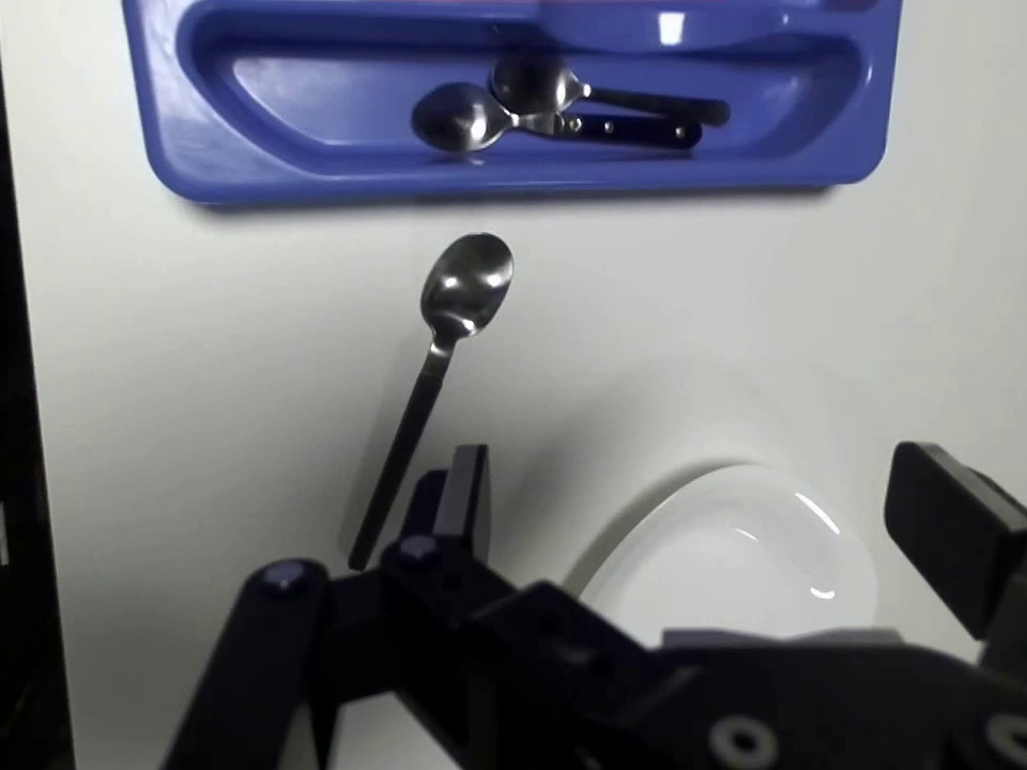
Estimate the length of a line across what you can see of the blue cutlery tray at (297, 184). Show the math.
Actual size ≈ 34.5 cm
Edge pixels: (139, 104), (889, 104)
Apparent size = 889 - 139 = 750 px
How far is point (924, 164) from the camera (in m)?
0.455
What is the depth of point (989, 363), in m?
0.519
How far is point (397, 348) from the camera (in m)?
0.375
